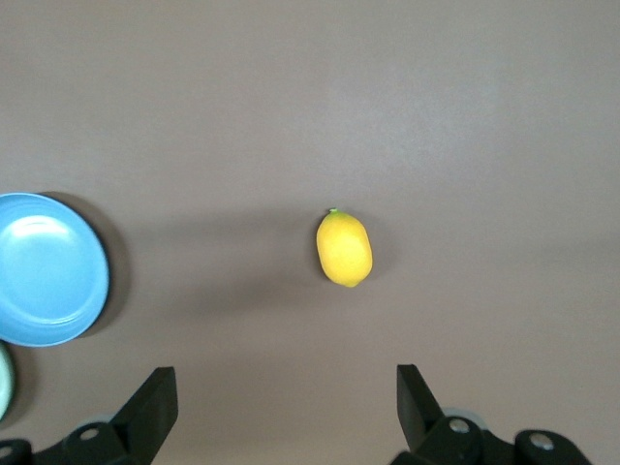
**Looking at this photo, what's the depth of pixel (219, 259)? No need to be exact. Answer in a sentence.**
The distance between the lens and pixel (219, 259) is 48 cm.

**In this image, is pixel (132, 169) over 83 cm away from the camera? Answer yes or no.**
No.

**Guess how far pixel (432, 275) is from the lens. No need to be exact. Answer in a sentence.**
The distance between the lens and pixel (432, 275) is 47 cm.

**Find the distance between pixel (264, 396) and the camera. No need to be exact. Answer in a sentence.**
Along the camera's viewing axis, pixel (264, 396) is 50 cm out.

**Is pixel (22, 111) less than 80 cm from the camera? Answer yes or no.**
Yes.

